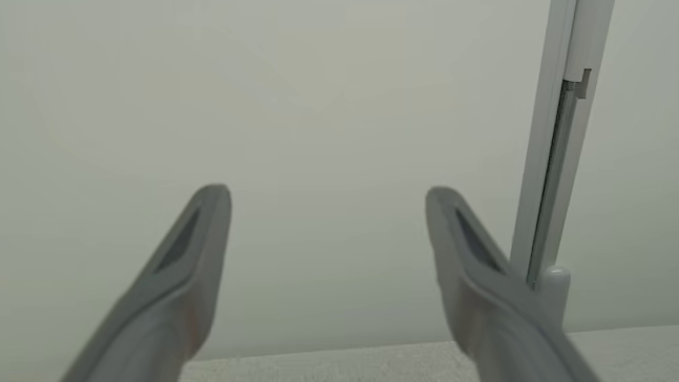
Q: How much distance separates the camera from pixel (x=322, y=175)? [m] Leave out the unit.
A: 0.588
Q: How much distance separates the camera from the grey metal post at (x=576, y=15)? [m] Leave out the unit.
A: 0.524
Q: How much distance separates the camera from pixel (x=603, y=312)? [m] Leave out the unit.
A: 0.685
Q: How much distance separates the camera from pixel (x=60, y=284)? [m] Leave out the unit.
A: 0.639
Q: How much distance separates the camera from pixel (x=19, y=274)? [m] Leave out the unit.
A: 0.631
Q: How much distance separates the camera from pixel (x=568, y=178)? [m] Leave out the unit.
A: 0.605
